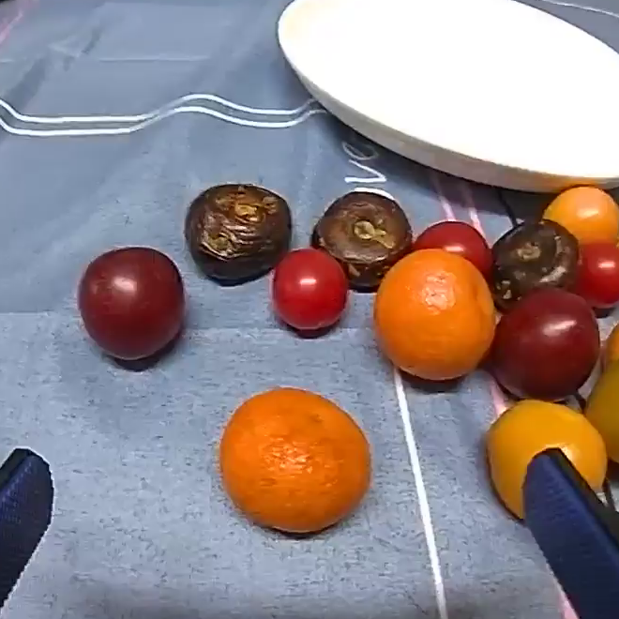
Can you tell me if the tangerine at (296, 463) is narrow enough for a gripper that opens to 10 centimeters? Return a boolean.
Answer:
true
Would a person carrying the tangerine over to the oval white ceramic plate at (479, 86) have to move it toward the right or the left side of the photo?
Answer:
right
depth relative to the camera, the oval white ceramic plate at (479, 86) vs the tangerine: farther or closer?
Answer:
farther
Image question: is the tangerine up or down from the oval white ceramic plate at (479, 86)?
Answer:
down
